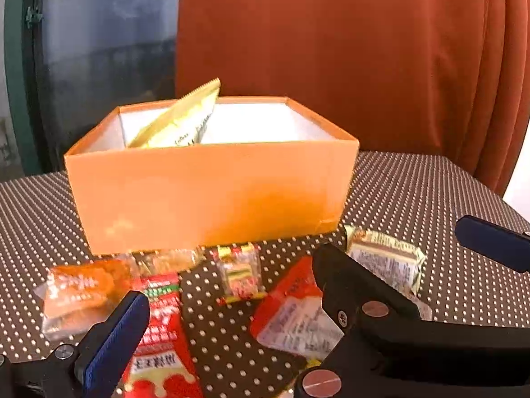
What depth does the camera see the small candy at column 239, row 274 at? Looks like 22.2 cm.
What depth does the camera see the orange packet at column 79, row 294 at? Looks like 16.3 cm.
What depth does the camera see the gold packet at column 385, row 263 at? Looks like 22.9 cm.
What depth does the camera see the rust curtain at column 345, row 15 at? Looks like 38.2 cm.
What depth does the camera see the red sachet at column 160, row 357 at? Looks like 15.8 cm.
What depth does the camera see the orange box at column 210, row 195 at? Looks like 24.0 cm.
